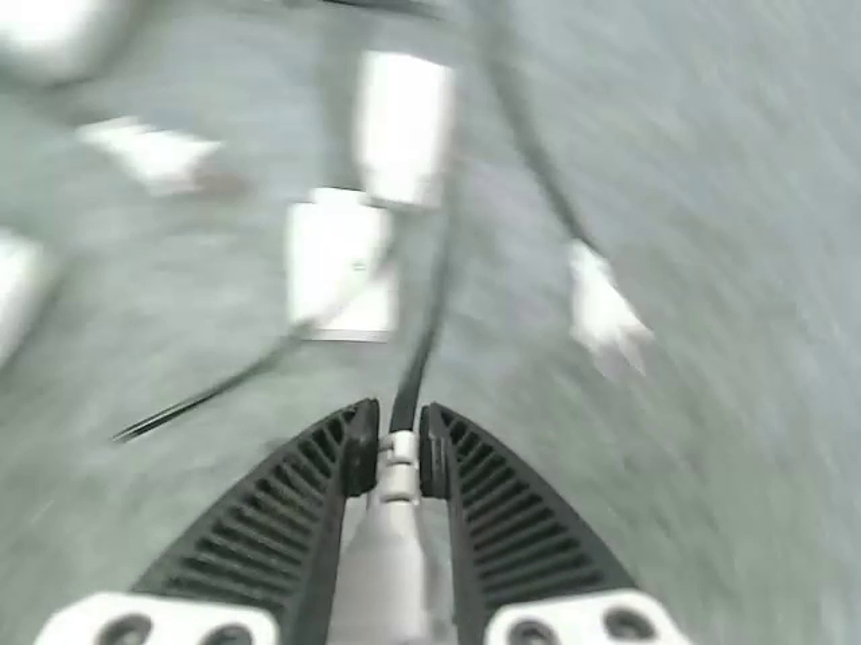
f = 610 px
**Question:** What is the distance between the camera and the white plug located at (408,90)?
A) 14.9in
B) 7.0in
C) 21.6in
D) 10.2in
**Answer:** D

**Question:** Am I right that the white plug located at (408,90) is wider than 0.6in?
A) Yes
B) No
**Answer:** A

